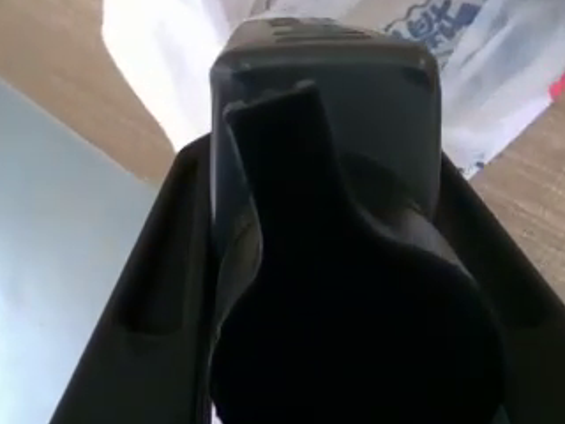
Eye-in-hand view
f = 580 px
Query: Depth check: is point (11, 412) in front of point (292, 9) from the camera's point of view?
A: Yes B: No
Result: B
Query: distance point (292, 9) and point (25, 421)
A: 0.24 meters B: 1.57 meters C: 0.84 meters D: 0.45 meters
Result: B
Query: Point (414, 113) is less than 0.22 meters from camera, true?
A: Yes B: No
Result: A
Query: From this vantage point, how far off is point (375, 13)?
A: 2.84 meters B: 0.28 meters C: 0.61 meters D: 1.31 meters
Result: B
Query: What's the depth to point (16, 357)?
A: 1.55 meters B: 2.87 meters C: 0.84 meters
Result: A
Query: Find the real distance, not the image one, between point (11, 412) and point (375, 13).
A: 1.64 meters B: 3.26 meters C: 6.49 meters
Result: A
